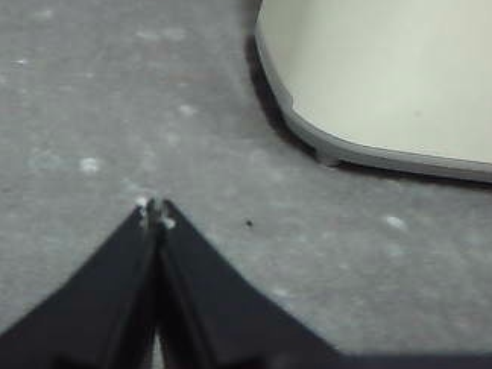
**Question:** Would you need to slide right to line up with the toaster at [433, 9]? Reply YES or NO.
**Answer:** YES.

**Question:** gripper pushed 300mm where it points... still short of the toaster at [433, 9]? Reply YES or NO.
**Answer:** NO.

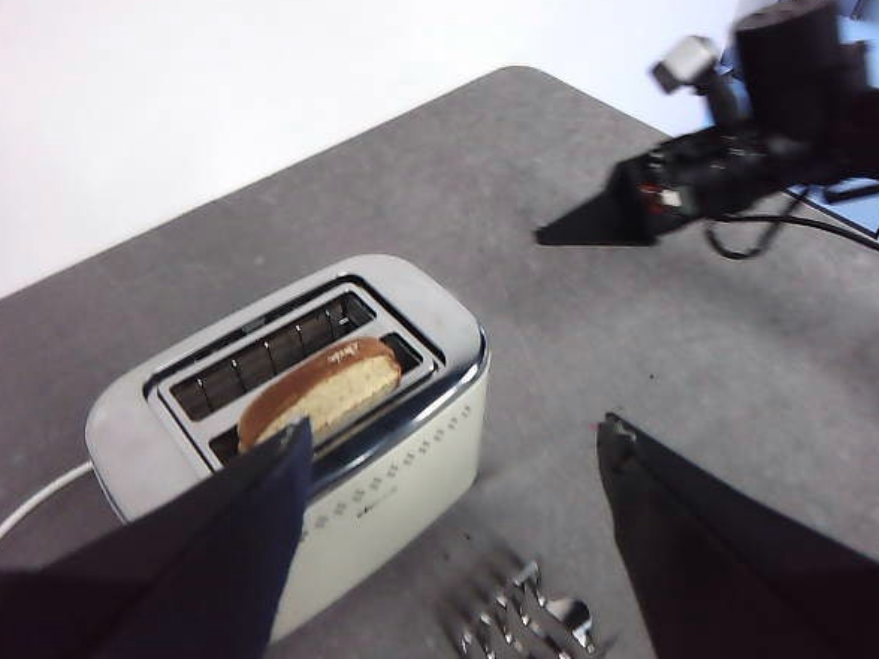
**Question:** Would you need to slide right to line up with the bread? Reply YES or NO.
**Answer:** NO.

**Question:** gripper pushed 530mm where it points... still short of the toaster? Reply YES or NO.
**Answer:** NO.

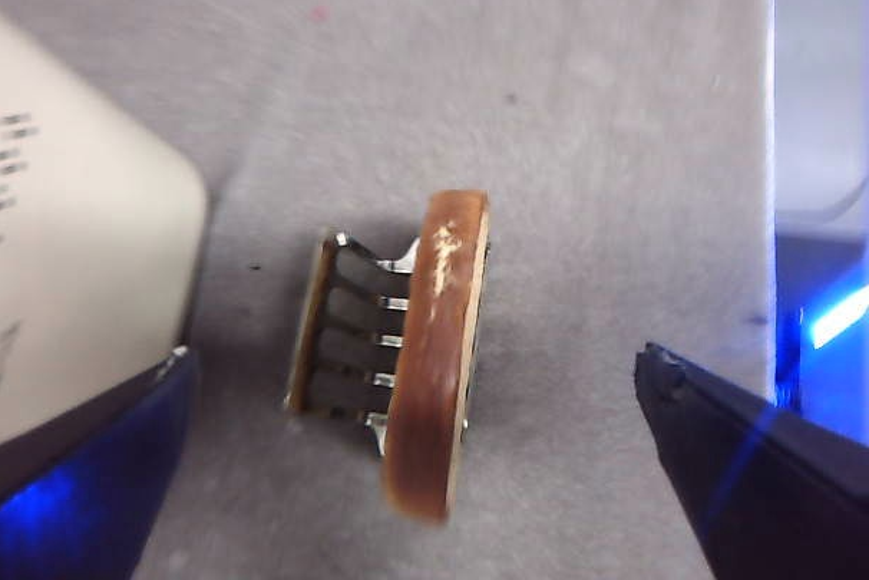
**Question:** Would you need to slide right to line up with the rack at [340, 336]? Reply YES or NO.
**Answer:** NO.

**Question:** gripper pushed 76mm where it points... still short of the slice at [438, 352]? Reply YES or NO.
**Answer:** NO.

